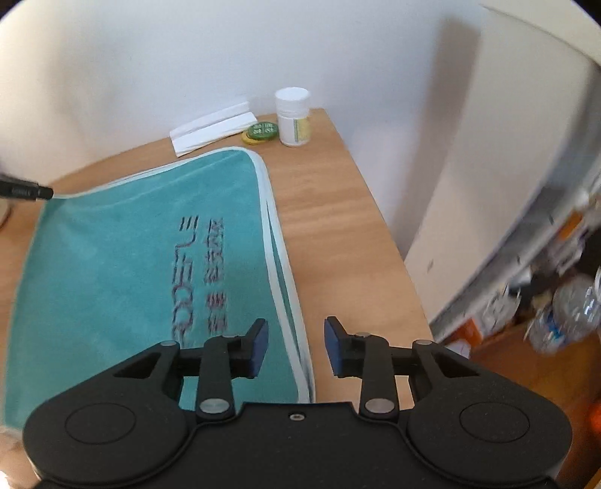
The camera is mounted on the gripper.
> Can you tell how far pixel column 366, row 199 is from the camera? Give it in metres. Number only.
0.292
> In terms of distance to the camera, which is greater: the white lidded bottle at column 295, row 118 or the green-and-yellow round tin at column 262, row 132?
green-and-yellow round tin
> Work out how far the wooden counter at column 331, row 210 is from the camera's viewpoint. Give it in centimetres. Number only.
28.5
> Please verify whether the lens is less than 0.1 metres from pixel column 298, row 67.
No
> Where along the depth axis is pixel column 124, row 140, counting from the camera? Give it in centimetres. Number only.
35.2
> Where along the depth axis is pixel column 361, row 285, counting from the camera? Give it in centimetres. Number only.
23.6
